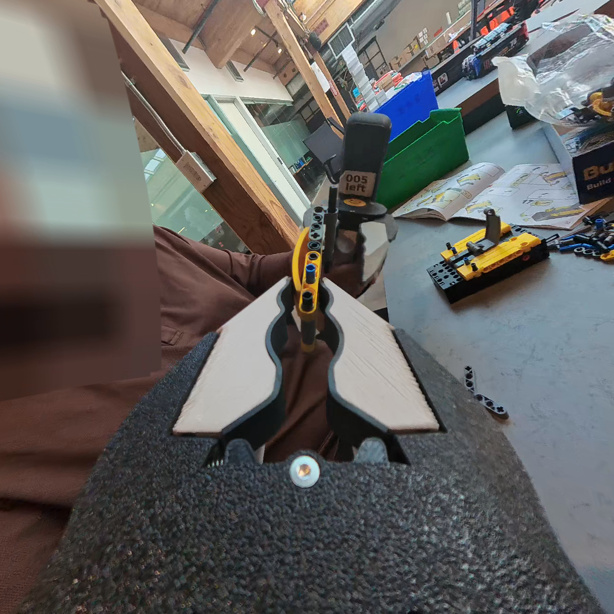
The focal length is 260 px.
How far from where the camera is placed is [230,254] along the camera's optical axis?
532mm

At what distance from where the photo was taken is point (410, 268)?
0.41 metres

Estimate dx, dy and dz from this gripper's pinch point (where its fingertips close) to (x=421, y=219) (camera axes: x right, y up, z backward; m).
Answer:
(0.226, 0.160, -0.357)

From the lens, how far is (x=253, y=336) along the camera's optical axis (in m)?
0.09

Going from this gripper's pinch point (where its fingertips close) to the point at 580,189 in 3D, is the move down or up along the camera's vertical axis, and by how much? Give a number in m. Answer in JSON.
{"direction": "up", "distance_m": 0.114}

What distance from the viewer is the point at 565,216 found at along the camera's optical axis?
0.29 m

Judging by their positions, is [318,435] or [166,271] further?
[166,271]

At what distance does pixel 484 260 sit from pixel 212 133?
964mm

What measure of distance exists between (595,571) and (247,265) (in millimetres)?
530

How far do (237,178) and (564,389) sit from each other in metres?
1.00

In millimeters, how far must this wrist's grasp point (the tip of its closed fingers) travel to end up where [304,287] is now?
27

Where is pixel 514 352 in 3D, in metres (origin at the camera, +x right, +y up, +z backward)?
(0.181, -0.040, -0.225)

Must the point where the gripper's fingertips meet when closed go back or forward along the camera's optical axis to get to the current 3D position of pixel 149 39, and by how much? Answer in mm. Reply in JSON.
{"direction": "forward", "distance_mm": 658}

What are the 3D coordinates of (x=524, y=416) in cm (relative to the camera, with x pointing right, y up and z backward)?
(15.9, -8.0, -18.9)

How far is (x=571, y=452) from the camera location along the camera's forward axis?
0.16m

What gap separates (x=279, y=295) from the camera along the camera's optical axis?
11.6 cm

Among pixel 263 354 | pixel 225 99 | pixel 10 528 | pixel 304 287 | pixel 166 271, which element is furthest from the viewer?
pixel 225 99

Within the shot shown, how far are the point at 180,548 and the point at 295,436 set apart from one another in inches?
12.88

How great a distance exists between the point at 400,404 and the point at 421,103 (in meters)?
0.98

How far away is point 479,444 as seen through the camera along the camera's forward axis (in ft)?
0.20

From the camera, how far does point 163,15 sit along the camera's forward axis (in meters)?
3.41

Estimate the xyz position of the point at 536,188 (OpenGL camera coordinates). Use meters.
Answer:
(0.317, 0.163, -0.355)

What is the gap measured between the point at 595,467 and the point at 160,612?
22.8 cm

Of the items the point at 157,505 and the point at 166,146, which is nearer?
the point at 157,505

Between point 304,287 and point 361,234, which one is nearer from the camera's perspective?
point 304,287

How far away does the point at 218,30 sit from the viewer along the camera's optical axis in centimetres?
401.8

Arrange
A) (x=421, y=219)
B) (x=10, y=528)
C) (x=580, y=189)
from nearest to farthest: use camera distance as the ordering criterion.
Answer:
(x=10, y=528) → (x=580, y=189) → (x=421, y=219)
